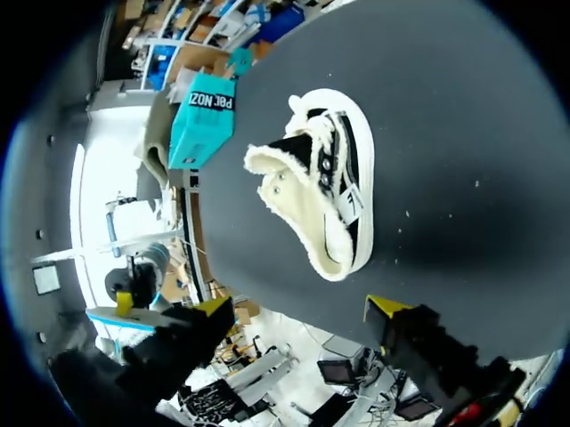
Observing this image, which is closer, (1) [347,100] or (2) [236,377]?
(1) [347,100]

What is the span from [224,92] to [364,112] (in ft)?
1.529

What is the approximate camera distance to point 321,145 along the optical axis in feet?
0.572

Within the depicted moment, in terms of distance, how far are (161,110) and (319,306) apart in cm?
213.5

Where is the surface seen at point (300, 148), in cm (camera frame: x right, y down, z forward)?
(0.3, -7.8, 17.2)

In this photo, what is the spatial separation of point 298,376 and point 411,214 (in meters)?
2.352

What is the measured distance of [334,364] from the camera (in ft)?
2.748

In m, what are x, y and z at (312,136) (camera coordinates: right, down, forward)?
(0.016, -0.095, 0.179)

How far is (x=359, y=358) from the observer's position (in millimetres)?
845

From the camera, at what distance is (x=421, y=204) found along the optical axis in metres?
0.181

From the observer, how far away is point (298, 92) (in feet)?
0.942

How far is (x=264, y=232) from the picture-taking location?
0.405m

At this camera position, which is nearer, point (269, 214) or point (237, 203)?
point (269, 214)

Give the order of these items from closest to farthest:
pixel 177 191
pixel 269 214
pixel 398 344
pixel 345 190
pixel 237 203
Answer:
pixel 398 344, pixel 345 190, pixel 269 214, pixel 237 203, pixel 177 191

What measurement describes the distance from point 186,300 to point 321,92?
9.599 feet

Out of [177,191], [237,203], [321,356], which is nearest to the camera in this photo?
[237,203]

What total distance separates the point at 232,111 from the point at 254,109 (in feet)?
0.409

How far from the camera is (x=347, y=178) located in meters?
0.195

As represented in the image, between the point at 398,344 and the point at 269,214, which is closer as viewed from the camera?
the point at 398,344

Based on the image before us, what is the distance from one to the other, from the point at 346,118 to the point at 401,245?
16.8 cm

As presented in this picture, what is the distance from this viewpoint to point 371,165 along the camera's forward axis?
21.3 cm

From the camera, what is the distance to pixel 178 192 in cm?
122.9

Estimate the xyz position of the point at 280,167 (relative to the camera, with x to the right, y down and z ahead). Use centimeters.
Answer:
(-1.9, -6.8, 20.6)
